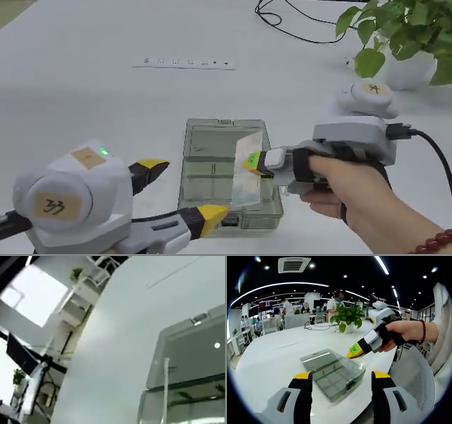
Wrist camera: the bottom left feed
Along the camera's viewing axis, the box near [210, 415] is 18.0 centimeters out.
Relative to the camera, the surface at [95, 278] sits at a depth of 356.5 centimeters.
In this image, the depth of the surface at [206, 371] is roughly 19.0 centimeters.
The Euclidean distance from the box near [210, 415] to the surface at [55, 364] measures 95.8 centimeters.
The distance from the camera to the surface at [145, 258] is 79.8 centimeters.
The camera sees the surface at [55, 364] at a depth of 102.1 centimeters.
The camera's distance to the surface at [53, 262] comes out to 537.2 centimeters.
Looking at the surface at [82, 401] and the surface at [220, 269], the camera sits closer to the surface at [220, 269].
